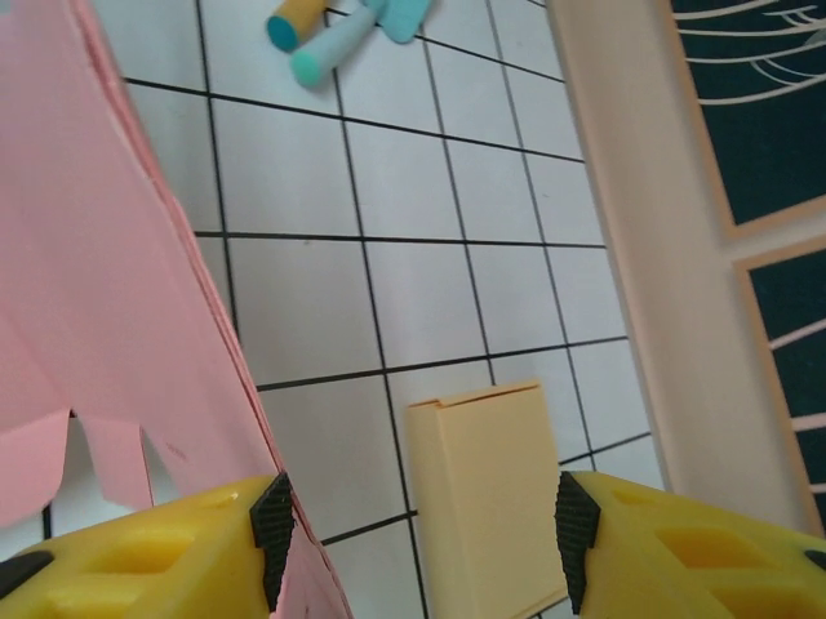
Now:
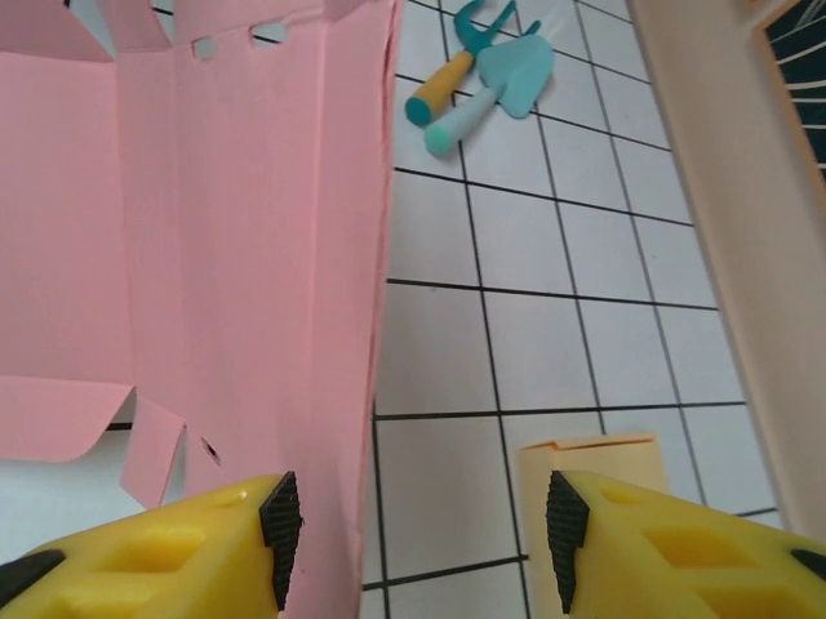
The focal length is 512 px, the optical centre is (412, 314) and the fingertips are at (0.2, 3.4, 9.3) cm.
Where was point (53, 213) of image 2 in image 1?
out of view
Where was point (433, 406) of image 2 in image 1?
[314, 371]
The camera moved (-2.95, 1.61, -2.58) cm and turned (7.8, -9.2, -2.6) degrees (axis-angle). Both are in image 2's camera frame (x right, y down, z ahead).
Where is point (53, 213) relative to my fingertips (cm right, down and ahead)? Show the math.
In image 1: out of view, so can't triangulate
Depth by eye ~ 21.7 cm
Right of the camera ~ -15.4 cm
Down from the camera ~ -4.4 cm
From the fingertips = (right, down, depth) - fingertips = (-15.4, -4.4, 21.7) - (0.2, 3.4, 9.3) = (-15.6, -7.8, 12.4) cm
Between the fingers? no
